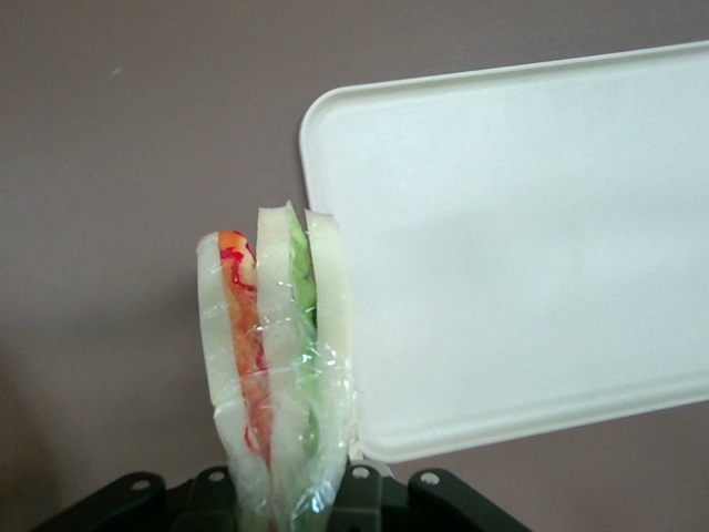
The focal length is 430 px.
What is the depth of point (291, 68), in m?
0.289
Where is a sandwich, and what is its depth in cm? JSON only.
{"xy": [278, 367], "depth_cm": 12.4}
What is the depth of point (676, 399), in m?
0.341
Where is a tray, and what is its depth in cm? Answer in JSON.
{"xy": [532, 255], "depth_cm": 31.7}
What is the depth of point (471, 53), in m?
0.299
